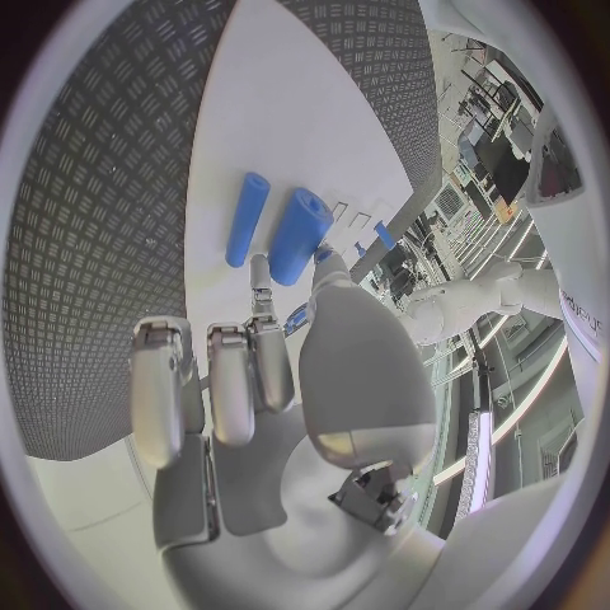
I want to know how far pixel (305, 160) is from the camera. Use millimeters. 98
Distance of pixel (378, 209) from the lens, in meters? 0.229
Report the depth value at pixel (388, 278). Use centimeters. 158.7
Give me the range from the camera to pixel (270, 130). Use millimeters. 70
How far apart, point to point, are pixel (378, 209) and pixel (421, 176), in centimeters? 14.4
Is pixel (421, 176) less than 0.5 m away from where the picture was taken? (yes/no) yes
